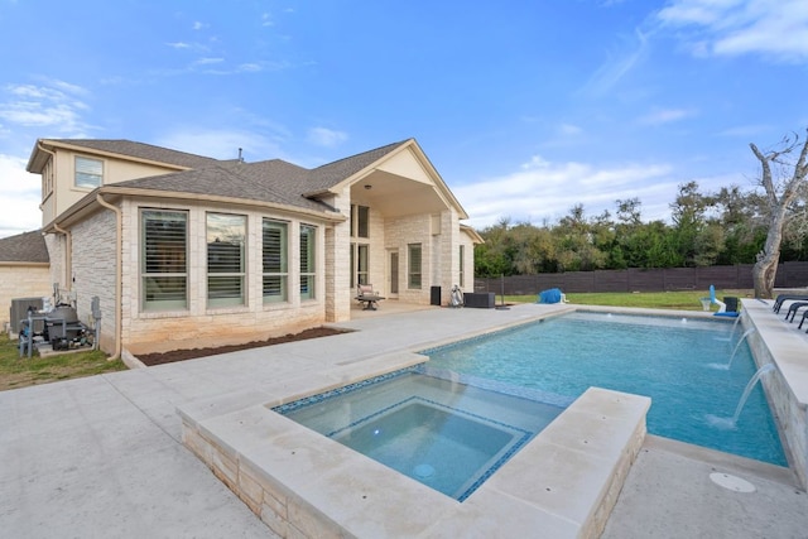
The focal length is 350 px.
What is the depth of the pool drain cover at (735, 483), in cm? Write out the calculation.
Edge pixels: (709, 475), (755, 490)
Physical size ~ 36.8 cm
Size in the image = sqrt((755 - 709)**2 + (490 - 475)**2) = 48 px
Distance from the camera = focal length * physical size / size in the image = 350 * 36.8 / 48 = 268.3 cm
